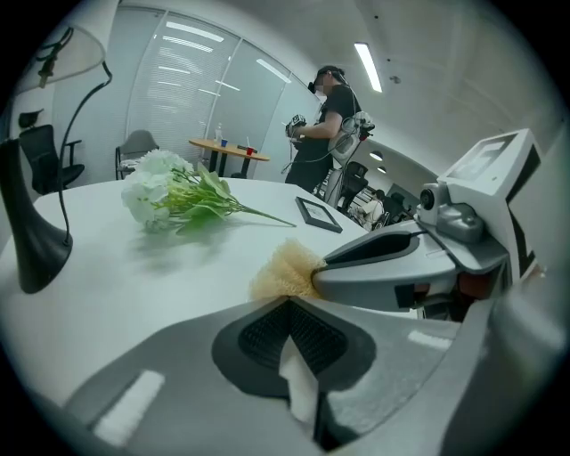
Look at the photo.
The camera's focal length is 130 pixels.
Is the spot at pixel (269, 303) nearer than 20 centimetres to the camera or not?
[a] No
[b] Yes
[b]
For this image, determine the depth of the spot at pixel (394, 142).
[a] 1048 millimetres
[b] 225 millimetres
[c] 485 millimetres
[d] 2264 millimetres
[d]
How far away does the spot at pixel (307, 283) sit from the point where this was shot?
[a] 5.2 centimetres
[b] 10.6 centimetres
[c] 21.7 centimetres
[b]
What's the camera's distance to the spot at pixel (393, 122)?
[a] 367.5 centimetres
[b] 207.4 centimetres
[b]
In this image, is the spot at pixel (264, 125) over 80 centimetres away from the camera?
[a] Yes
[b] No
[a]
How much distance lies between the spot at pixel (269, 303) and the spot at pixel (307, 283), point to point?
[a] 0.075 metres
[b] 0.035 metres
[b]
